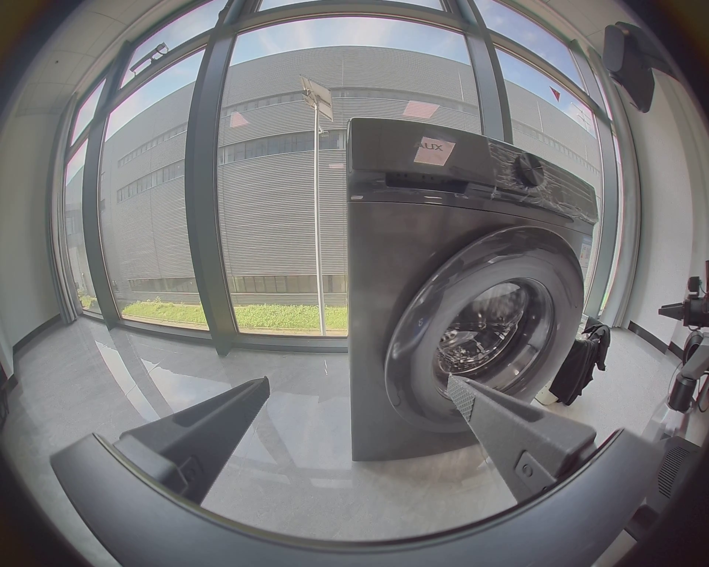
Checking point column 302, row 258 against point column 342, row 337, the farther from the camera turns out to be point column 342, row 337.
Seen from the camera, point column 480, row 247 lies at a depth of two hundred thirty-three millimetres.
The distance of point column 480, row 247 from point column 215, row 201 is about one thousand one hundred thirty-three millimetres.
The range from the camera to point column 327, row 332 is one thousand seventy-one millimetres.
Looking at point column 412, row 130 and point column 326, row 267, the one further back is point column 326, row 267.
